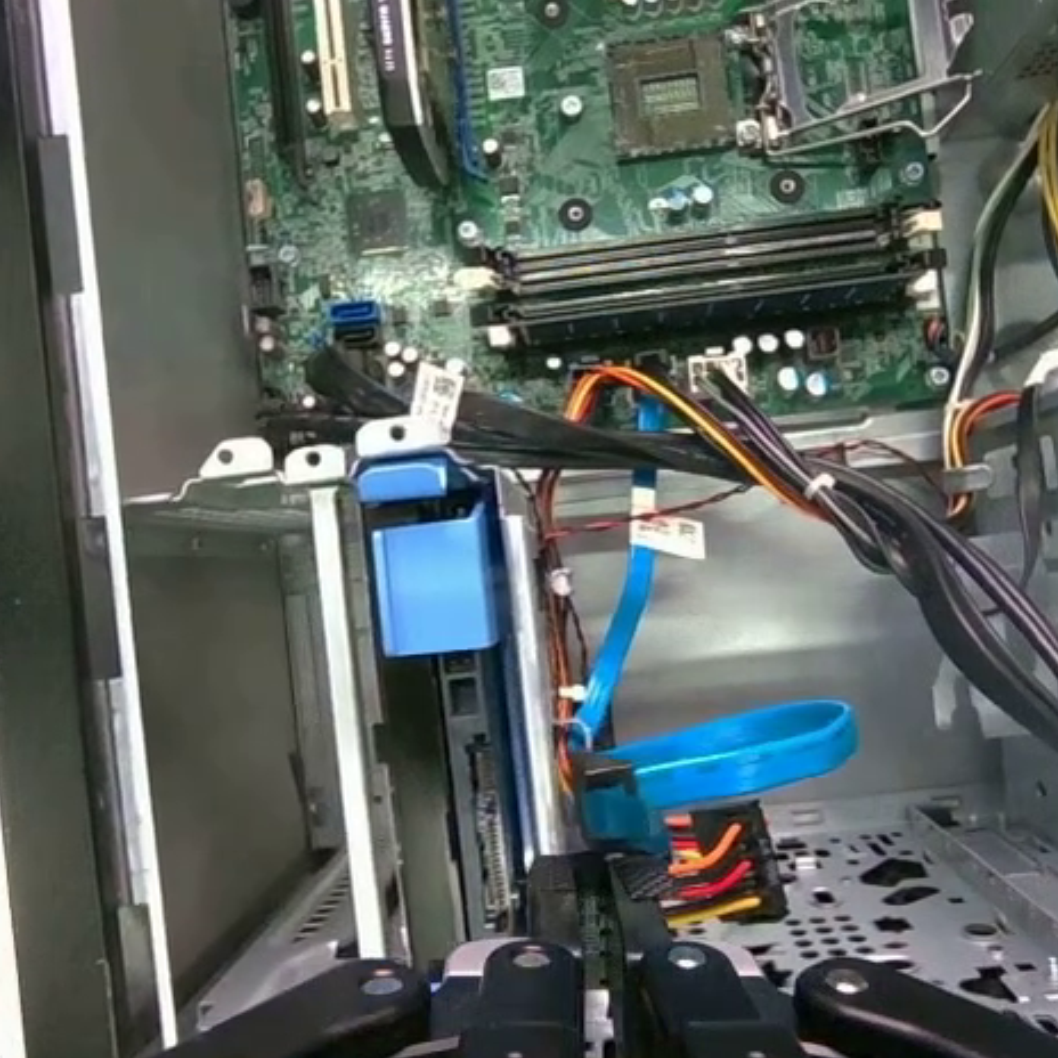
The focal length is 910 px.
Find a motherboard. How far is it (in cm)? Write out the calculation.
Location: (511, 188)
Edge pixels: (242, 205), (931, 205)
Span in pixels = 931 - 242 = 689 px
Actual span ≈ 24.3 cm
Depth = focal length · actual span / span in pixels = 910 · 24.3 / 689 = 32.1 cm
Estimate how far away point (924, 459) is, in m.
0.319
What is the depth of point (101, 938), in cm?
17.0
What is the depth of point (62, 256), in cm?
17.7
